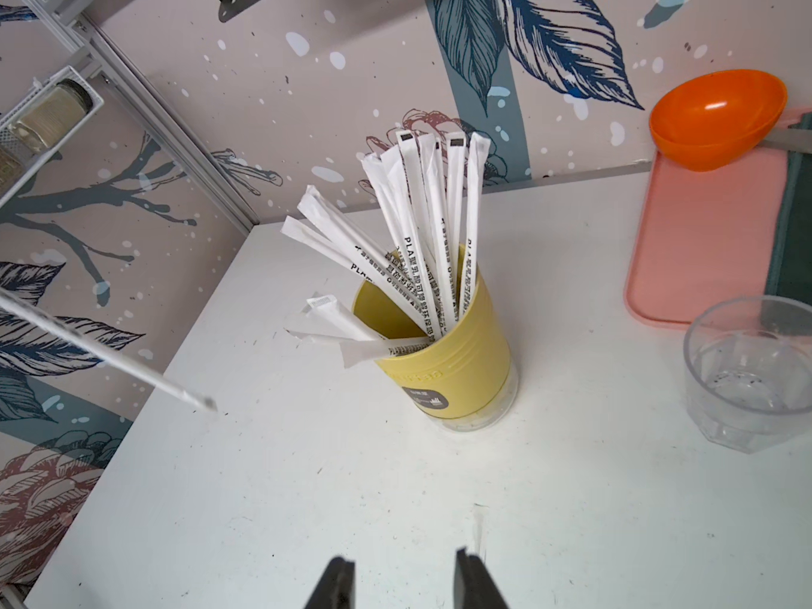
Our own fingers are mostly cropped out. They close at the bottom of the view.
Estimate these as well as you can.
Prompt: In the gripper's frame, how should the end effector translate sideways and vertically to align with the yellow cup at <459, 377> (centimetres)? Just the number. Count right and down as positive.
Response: 4.6, 8.1

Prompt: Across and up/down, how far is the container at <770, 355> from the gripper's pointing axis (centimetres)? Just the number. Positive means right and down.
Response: 27.5, 5.3

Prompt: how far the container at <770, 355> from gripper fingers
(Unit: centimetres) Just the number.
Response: 34.7

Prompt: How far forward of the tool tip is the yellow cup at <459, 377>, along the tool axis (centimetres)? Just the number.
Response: 22.1

